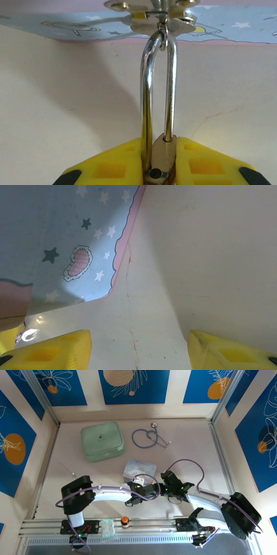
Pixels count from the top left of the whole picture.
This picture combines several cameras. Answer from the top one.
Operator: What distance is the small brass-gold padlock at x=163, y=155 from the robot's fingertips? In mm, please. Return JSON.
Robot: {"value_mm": 11}
